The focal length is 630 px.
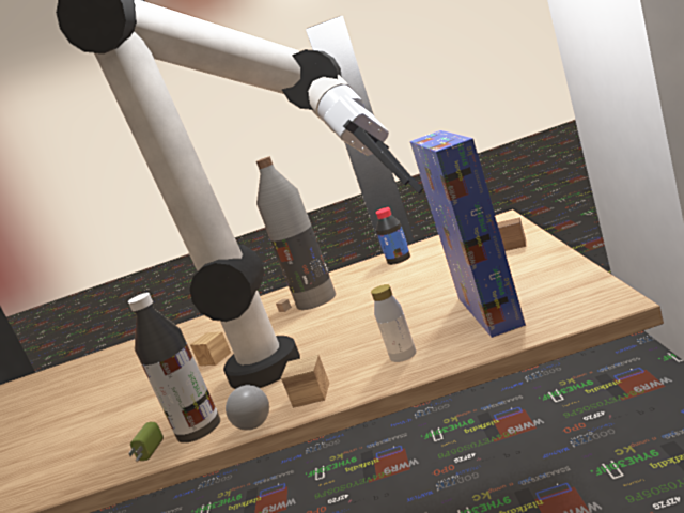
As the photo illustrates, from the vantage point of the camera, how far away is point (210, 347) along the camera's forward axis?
3.816 feet

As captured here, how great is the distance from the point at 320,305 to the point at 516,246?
0.40 meters

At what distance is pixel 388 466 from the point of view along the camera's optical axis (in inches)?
68.70

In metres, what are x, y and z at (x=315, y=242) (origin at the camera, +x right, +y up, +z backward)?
(-0.053, 0.029, -1.277)

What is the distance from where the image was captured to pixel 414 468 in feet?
5.57

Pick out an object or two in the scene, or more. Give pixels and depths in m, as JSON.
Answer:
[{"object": "bottle", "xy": [392, 324], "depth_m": 0.918}, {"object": "box", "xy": [468, 230], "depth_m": 0.867}, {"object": "ball", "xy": [247, 407], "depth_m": 0.863}, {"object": "cube", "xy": [306, 381], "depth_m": 0.896}]

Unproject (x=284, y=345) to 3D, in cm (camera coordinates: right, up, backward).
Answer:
(-9.5, -14.8, -105.2)

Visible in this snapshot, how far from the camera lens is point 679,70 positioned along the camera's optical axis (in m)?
1.39

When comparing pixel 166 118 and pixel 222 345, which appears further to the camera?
pixel 222 345

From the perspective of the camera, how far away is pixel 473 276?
884 mm

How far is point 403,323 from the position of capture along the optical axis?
926 mm

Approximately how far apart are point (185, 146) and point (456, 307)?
1.648 feet

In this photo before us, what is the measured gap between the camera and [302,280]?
1.27 metres

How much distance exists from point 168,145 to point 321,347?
1.363 ft

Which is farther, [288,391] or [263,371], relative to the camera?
[263,371]

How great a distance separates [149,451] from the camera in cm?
90.8

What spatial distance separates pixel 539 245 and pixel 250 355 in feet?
1.88

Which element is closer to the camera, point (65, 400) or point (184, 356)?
point (184, 356)
